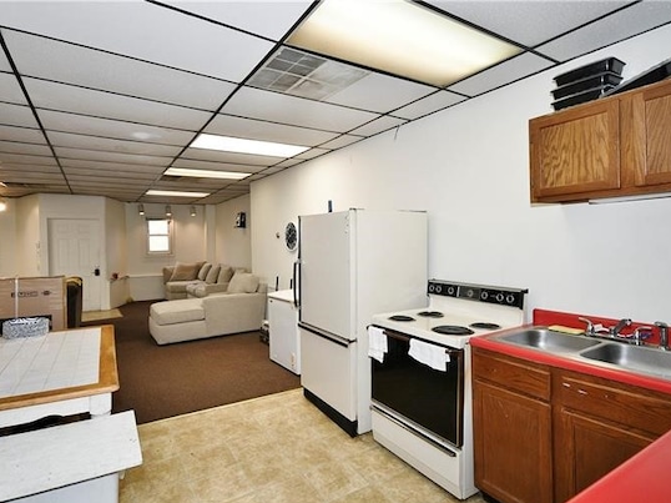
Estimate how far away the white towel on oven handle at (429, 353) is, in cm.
239.8
